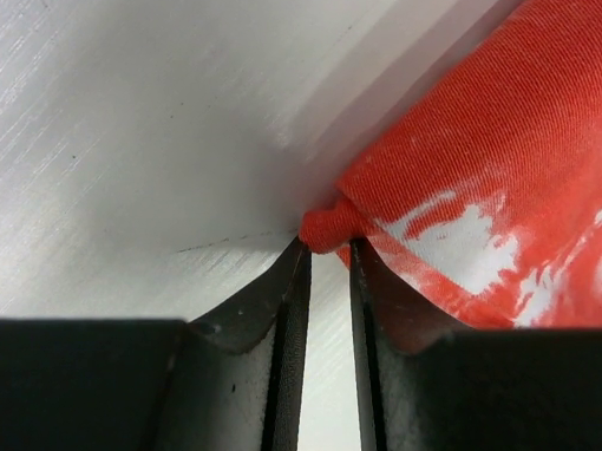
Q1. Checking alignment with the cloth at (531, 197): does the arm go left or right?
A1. Right.

